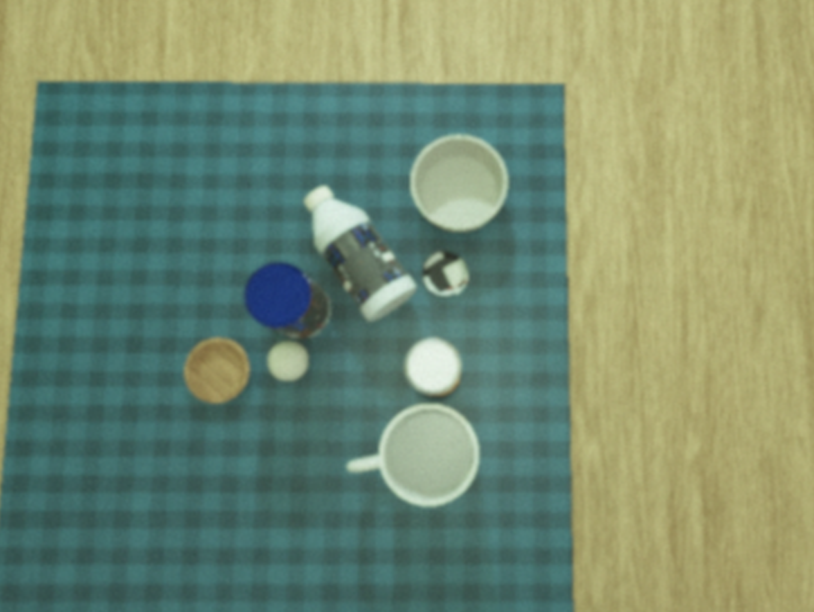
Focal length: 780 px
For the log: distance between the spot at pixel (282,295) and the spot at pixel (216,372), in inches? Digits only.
6.6

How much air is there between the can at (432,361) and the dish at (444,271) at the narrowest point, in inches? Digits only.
2.3

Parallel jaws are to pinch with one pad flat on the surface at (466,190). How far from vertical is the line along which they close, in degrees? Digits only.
0

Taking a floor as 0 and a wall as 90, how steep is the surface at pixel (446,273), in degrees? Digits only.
1

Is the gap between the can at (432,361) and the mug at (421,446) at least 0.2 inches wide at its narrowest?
yes

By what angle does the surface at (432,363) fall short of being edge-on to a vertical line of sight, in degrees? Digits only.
90

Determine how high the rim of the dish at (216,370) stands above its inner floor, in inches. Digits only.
0.5

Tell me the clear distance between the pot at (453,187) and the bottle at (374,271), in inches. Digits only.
2.1

